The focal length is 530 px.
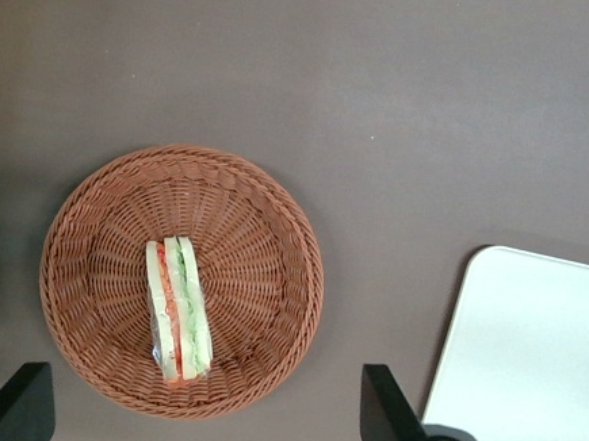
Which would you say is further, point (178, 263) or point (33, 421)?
point (178, 263)

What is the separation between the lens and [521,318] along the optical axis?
626 mm

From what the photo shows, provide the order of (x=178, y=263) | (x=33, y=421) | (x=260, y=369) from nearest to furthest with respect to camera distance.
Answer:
(x=33, y=421) < (x=178, y=263) < (x=260, y=369)

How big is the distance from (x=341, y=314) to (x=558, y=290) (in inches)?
9.73

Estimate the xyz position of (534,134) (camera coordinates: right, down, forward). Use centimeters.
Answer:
(26.1, -9.5, 59.4)

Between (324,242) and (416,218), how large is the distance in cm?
10.6

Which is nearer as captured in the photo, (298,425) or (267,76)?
(267,76)

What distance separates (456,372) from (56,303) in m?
0.455

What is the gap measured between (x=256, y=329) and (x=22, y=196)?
30.0cm

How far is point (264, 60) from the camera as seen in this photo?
55.6 centimetres

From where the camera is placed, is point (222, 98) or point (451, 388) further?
point (451, 388)

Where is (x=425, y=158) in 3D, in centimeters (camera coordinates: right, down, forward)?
(14.3, -6.8, 58.9)

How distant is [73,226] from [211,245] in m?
0.146

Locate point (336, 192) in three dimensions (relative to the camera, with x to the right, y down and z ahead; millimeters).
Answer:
(45, -31, 587)

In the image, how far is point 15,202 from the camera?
1.834 feet

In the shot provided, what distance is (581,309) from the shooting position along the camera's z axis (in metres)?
0.631

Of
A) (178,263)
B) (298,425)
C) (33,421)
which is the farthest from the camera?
(298,425)

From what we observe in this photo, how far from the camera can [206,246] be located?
57.1cm

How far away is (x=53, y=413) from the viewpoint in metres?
0.148

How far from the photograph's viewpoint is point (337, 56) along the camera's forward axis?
0.562 m

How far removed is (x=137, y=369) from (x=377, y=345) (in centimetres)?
27.4

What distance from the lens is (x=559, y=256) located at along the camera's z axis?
0.620 meters

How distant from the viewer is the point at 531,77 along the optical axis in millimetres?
584
